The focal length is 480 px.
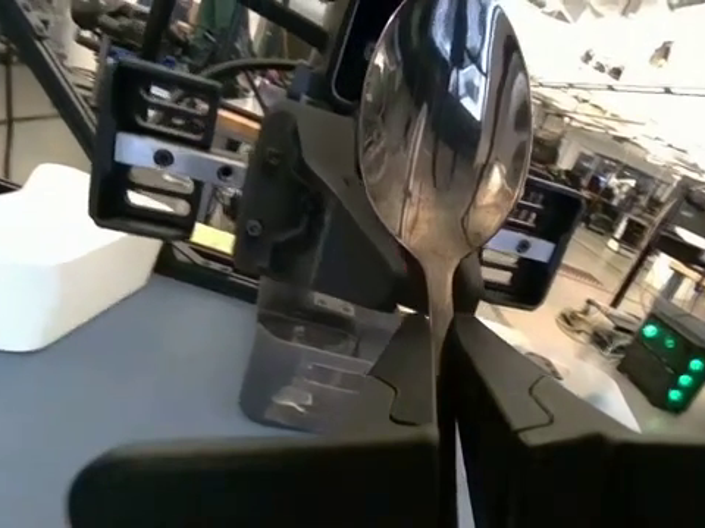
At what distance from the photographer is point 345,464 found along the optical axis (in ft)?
0.115

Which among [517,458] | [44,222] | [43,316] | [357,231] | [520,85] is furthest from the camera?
[44,222]

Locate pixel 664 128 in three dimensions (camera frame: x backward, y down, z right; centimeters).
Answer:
(-429.5, -128.7, 295.4)

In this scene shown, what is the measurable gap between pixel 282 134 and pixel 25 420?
283 millimetres

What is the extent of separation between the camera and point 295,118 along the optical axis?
15.3cm

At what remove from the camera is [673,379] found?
273.6 centimetres

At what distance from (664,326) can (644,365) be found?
0.289 m

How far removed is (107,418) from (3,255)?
0.128 m

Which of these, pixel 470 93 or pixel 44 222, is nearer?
pixel 470 93

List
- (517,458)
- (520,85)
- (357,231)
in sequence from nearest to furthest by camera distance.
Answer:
1. (517,458)
2. (520,85)
3. (357,231)

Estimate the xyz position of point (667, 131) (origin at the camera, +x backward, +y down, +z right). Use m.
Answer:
(-4.281, -1.256, 2.974)

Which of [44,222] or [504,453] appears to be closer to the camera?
[504,453]

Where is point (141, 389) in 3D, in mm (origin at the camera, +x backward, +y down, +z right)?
(-379, 96, -160)

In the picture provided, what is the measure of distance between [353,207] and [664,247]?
13.441 feet

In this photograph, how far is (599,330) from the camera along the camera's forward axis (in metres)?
3.485

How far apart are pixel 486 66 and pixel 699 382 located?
340.1cm

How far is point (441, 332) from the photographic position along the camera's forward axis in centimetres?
9.6

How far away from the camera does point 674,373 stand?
2740 millimetres

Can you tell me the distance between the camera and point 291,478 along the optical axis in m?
0.036

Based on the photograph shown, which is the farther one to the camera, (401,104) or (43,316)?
(43,316)

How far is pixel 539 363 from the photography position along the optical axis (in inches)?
21.76

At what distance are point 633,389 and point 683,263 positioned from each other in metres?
1.044

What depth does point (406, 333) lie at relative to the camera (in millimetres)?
94
